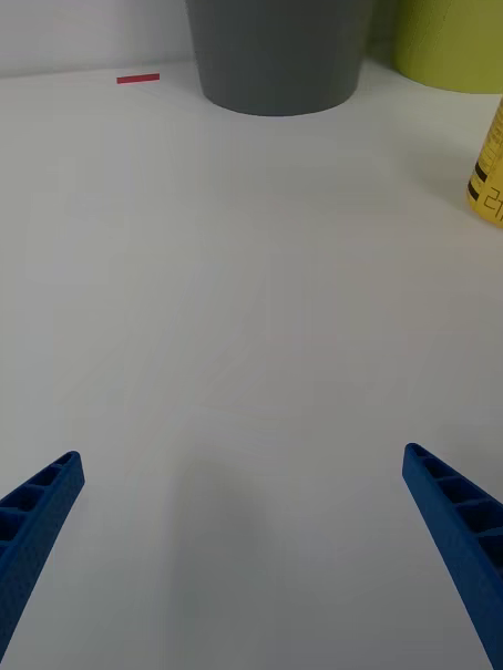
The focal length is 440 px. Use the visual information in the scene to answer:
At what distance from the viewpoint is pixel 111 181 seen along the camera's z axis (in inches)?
12.86

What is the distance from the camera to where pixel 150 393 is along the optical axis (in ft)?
0.662

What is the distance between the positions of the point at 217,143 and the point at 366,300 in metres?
0.208

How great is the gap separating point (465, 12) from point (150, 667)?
1.643ft

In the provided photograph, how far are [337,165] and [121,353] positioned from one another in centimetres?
22.3

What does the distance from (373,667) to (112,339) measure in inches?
6.86

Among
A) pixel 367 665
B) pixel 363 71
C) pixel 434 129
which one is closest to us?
pixel 367 665

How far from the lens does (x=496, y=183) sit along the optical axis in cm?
26.2

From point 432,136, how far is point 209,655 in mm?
383

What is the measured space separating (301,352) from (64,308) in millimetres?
133

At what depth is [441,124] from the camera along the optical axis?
37.5cm

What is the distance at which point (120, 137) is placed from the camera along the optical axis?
373mm

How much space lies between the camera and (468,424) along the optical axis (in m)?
0.188

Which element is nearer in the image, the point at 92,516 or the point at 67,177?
the point at 92,516

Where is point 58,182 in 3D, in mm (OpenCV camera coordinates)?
(-147, -116, 327)

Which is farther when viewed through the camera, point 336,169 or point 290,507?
point 336,169

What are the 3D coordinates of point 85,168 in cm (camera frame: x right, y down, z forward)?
(-13.0, -13.1, 34.0)

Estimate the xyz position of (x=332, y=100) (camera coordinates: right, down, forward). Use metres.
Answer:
(0.074, -0.214, 0.396)

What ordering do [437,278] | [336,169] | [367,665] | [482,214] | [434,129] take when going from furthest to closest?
1. [434,129]
2. [336,169]
3. [482,214]
4. [437,278]
5. [367,665]

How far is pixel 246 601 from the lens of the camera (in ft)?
0.482

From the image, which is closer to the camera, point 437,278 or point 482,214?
point 437,278

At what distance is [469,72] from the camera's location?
0.405 meters

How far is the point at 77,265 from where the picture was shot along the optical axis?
263mm
